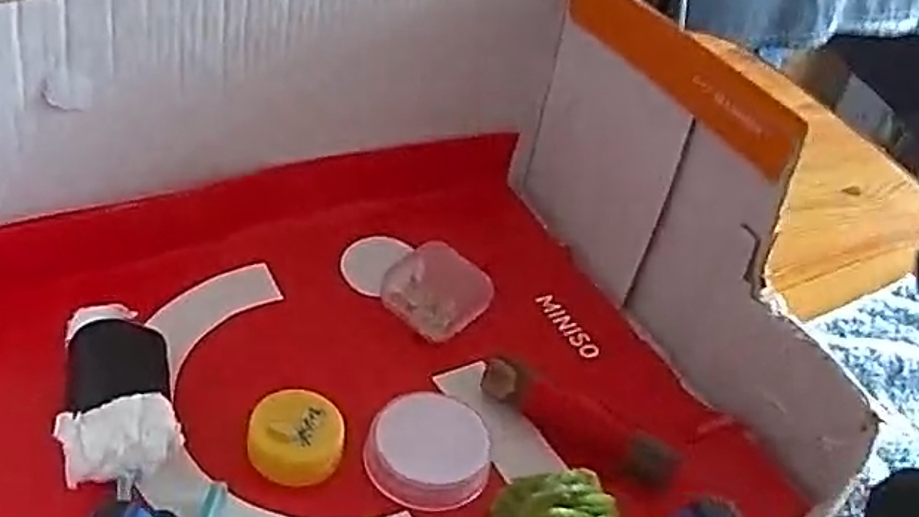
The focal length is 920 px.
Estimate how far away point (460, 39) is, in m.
0.353
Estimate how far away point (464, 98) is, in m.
0.372
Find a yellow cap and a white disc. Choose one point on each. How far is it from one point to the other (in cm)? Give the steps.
Yellow cap: pixel (295, 434), depth ≈ 27.5 cm
White disc: pixel (430, 449), depth ≈ 28.2 cm
Gap across the image ≈ 4.1 cm
Depth gap = 28.2 - 27.5 = 0.7 cm
Distance = √(gap across the image² + depth gap²) = √(4.1² + 0.7²) = 4.2 cm
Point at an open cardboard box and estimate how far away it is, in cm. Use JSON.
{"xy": [263, 54], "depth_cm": 31.7}
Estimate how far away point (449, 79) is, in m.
0.363
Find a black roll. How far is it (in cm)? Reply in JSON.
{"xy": [113, 381], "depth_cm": 26.7}
